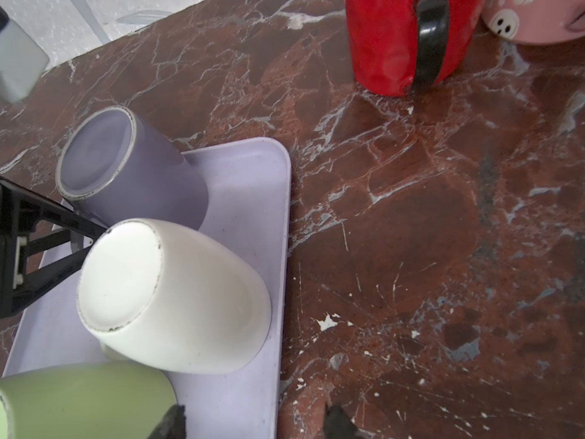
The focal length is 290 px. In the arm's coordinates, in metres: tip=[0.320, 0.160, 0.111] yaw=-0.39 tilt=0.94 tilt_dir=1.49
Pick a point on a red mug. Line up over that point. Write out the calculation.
Red mug: at (392, 50)
Going straight down, the gripper lands at: (309, 403)
Offset right in the picture ≈ 0.084 m
Offset up in the picture ≈ 0.203 m
Picture right, in the arm's axes = (cos(yaw), sin(yaw)) = (cos(-0.39), sin(-0.39)) = (0.925, -0.380)
Picture up, in the arm's axes = (-sin(yaw), cos(yaw)) = (0.380, 0.925)
Move = offset right × picture right + offset up × picture up = 0.084 × (0.925, -0.380) + 0.203 × (0.380, 0.925) = (0.155, 0.156) m
Target = tip + move = (0.320, 0.160) + (0.155, 0.156) = (0.475, 0.316) m
Distance to move = √(0.155² + 0.156²) = 0.220 m
Lined up before the move (within 0.02 m)? 0.220 ≥ 0.02, so no
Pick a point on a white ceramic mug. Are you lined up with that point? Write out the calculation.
White ceramic mug: at (172, 301)
Going straight down, the gripper lands at: (309, 403)
Offset right in the picture ≈ -0.036 m
Offset up in the picture ≈ 0.041 m
Picture right, in the arm's axes = (cos(yaw), sin(yaw)) = (cos(-0.39), sin(-0.39)) = (0.925, -0.380)
Picture up, in the arm's axes = (-sin(yaw), cos(yaw)) = (0.380, 0.925)
Move = offset right × picture right + offset up × picture up = -0.036 × (0.925, -0.380) + 0.041 × (0.380, 0.925) = (-0.018, 0.052) m
Target = tip + move = (0.320, 0.160) + (-0.018, 0.052) = (0.302, 0.212) m
Distance to move = √((-0.018)² + 0.052²) = 0.055 m
Lined up (within 0.02 m)? 0.055 ≥ 0.02, so no
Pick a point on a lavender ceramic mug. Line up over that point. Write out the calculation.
Lavender ceramic mug: at (124, 175)
Going straight down, the gripper lands at: (309, 403)
Offset right in the picture ≈ -0.089 m
Offset up in the picture ≈ 0.127 m
Picture right, in the arm's axes = (cos(yaw), sin(yaw)) = (cos(-0.39), sin(-0.39)) = (0.925, -0.380)
Picture up, in the arm's axes = (-sin(yaw), cos(yaw)) = (0.380, 0.925)
Move = offset right × picture right + offset up × picture up = -0.089 × (0.925, -0.380) + 0.127 × (0.380, 0.925) = (-0.034, 0.151) m
Target = tip + move = (0.320, 0.160) + (-0.034, 0.151) = (0.286, 0.311) m
Distance to move = √((-0.034)² + 0.151²) = 0.155 m
Lined up before the move (within 0.02 m)? 0.155 ≥ 0.02, so no
